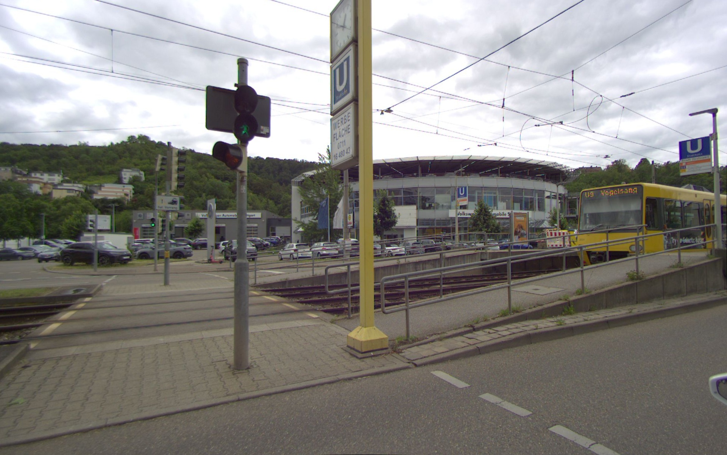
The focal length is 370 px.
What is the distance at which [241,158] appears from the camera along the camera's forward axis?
407cm

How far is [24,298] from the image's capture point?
9.57 metres

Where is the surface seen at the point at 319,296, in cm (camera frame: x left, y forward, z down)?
(129, 1034, 177)

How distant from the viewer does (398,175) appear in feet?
183

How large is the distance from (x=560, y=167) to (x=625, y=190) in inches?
2140

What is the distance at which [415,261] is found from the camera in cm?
1596

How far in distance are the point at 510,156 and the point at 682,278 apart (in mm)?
47700

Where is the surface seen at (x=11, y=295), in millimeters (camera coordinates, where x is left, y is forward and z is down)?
(9027, 9494, 1601)

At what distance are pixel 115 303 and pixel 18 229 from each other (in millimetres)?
64449

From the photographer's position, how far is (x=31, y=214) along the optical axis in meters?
60.3

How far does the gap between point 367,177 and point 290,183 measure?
248 feet

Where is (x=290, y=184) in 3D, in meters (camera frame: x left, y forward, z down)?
(15.82, 78.28, -9.13)

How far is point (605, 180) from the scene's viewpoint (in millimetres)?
14789

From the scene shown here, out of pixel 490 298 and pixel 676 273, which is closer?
pixel 490 298

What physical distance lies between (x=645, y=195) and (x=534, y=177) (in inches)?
1839

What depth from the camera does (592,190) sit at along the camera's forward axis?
1513cm

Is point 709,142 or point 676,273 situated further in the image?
point 709,142

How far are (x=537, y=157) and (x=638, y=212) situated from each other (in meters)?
46.0

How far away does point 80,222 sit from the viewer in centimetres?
4214

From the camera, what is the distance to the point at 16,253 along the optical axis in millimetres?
48842

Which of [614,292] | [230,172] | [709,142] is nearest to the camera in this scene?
[230,172]

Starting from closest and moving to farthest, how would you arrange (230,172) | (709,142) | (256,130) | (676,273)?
(230,172), (256,130), (676,273), (709,142)
